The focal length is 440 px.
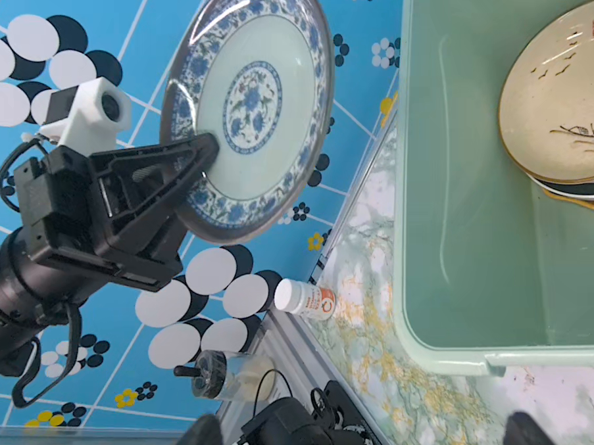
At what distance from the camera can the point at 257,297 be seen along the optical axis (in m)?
0.77

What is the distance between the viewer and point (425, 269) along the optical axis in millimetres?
334

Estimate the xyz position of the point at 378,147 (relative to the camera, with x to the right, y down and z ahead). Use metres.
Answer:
(0.129, -0.109, 0.661)

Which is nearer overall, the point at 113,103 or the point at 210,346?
the point at 113,103

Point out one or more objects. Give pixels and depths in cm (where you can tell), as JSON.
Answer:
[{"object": "small white bottle", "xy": [302, 296], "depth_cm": 61.2}, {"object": "blue-green patterned plate", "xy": [253, 107], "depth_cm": 26.9}, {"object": "jar", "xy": [213, 373]}]

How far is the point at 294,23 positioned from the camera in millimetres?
234

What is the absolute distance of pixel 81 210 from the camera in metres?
0.28

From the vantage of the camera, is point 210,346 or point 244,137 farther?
point 210,346

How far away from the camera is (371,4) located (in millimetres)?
672

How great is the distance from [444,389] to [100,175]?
0.39 meters

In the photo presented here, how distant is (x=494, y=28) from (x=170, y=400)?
70.1 centimetres

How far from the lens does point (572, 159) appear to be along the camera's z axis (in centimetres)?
37.0

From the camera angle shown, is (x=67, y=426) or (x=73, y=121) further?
(x=67, y=426)

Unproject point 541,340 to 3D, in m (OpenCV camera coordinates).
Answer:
(0.226, 0.101, 0.391)

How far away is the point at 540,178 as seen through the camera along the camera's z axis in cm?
38.5

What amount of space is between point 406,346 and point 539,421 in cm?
19.5

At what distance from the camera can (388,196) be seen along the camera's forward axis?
0.62 metres

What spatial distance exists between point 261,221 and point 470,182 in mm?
236
